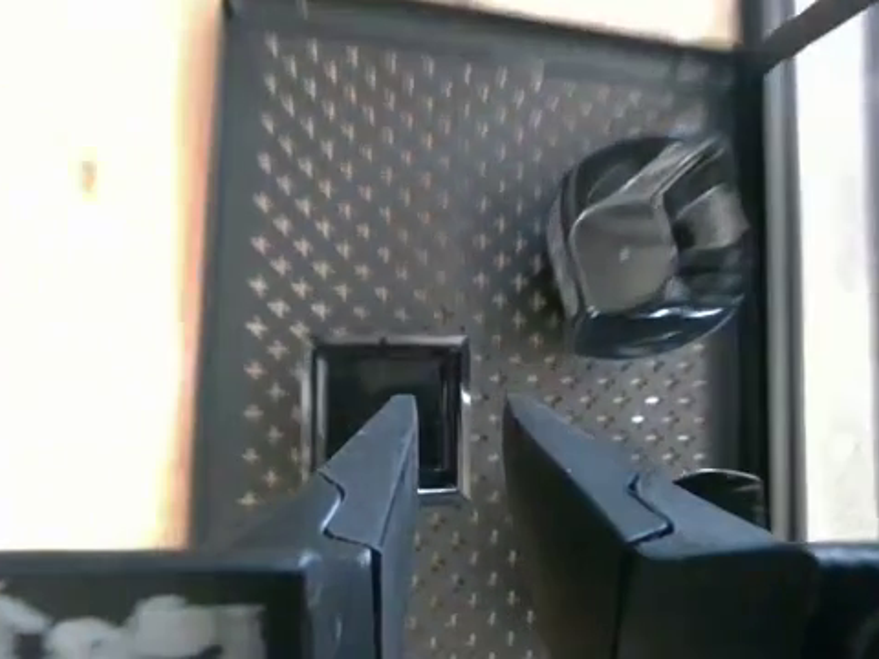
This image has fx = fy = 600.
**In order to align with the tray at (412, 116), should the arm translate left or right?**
Left.

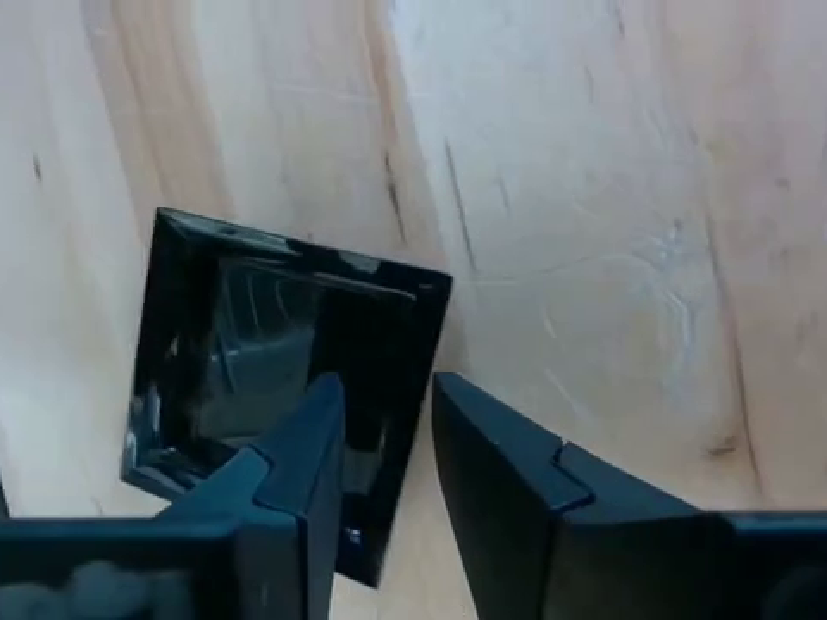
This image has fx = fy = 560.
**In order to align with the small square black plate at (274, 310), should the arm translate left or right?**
Left.

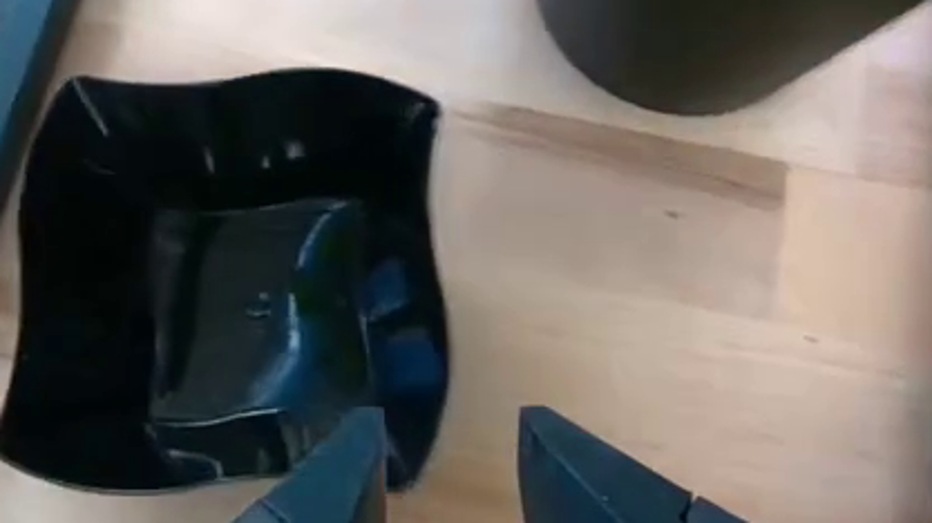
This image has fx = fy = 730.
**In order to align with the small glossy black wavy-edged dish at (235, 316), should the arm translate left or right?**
Left.

